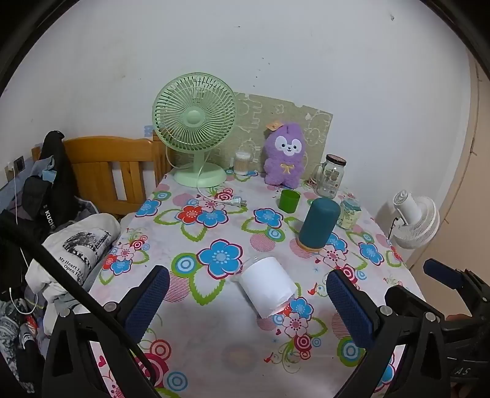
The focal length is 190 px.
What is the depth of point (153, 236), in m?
0.353
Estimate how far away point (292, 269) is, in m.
0.335
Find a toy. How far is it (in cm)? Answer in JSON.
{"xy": [284, 155], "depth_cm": 57.5}
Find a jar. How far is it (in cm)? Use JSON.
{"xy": [330, 177], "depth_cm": 57.0}
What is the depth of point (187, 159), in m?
0.662
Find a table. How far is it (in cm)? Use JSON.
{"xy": [214, 337], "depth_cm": 21.5}
